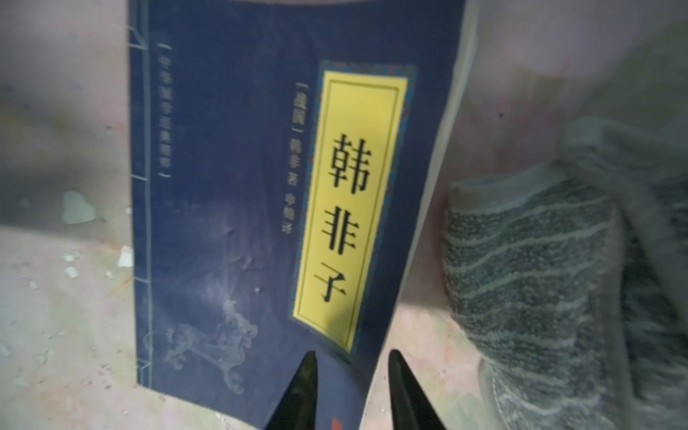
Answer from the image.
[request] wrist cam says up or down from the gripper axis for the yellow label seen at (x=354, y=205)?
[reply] Up.
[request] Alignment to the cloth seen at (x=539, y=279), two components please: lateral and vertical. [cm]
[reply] Right by 7.2 cm, up by 2.6 cm.
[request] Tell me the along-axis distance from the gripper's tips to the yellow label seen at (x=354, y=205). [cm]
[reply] 2.8 cm.
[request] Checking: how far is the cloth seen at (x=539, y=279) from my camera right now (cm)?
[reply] 9.4 cm.
